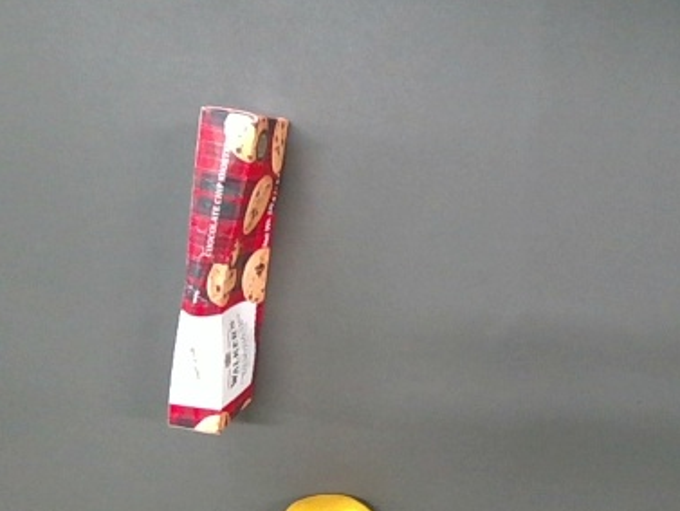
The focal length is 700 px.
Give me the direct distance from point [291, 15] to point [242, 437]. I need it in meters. 0.341 metres
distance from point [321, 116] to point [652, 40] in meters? 0.258 metres
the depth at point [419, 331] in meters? 0.571 metres
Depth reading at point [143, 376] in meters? 0.590 metres
